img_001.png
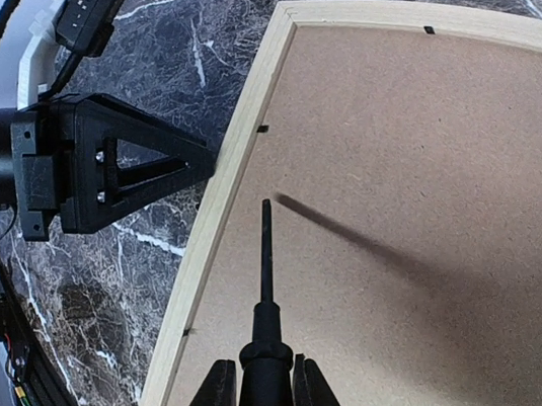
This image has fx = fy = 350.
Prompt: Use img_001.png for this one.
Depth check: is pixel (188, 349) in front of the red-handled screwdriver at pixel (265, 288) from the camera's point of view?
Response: no

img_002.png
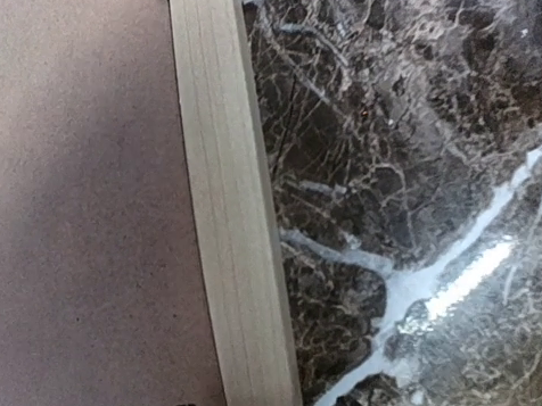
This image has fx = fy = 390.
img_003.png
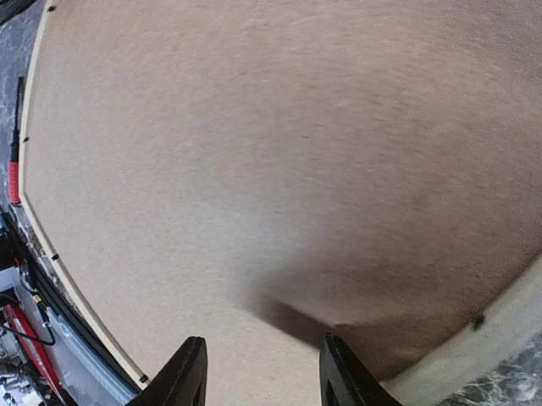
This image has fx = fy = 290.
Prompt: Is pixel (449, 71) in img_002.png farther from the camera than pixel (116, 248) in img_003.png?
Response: no

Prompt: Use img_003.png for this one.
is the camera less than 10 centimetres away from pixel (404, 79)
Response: yes

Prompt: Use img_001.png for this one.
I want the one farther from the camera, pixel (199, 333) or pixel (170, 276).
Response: pixel (170, 276)

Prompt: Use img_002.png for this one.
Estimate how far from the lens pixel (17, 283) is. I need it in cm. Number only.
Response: 11.2

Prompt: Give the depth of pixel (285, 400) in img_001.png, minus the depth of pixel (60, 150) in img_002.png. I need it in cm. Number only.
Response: -4.5

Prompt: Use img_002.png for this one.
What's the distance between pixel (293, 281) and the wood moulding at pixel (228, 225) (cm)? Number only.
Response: 2.6

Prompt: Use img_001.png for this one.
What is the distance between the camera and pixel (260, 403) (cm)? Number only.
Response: 6.9

